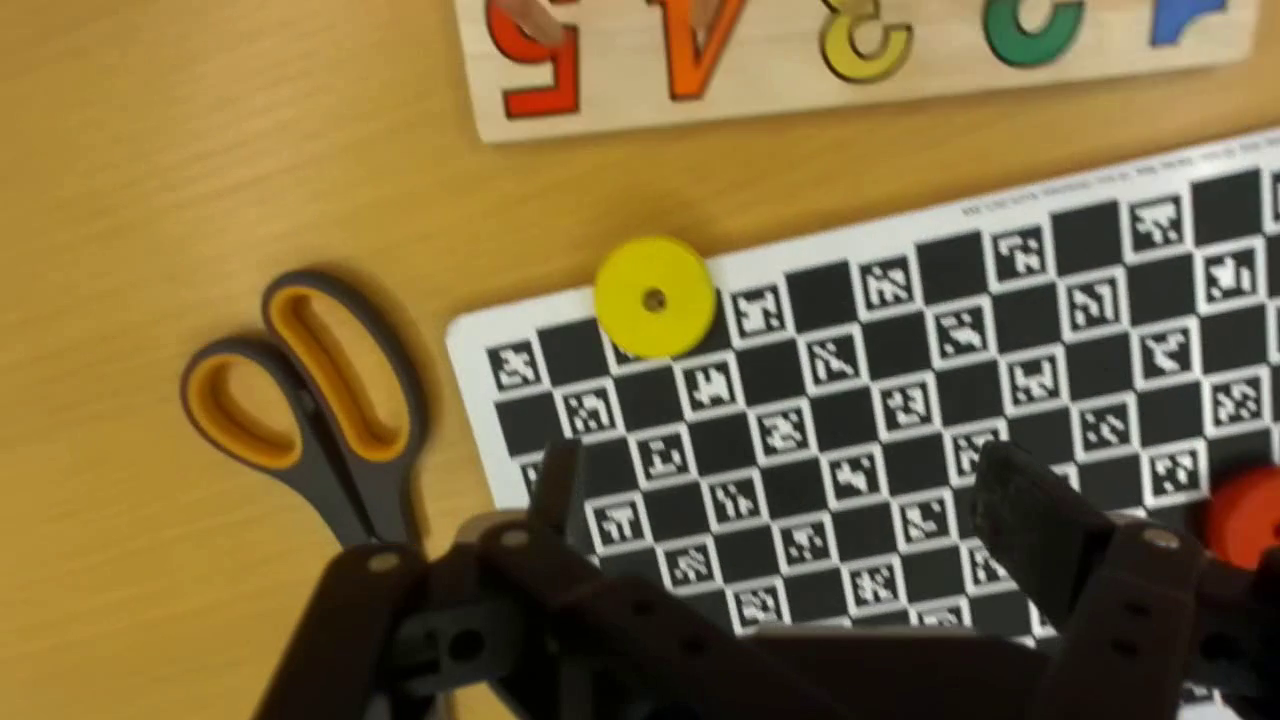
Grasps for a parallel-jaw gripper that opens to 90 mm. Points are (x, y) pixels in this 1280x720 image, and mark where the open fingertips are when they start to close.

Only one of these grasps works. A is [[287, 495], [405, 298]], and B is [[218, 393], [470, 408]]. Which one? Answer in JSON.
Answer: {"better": "A", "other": "finger_hits_object"}

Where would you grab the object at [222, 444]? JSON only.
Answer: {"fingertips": [[270, 491], [405, 291]]}

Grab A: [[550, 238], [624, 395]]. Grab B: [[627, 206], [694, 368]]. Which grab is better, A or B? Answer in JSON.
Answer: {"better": "B", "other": "slips"}

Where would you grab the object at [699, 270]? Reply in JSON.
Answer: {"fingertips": [[562, 276], [748, 311]]}

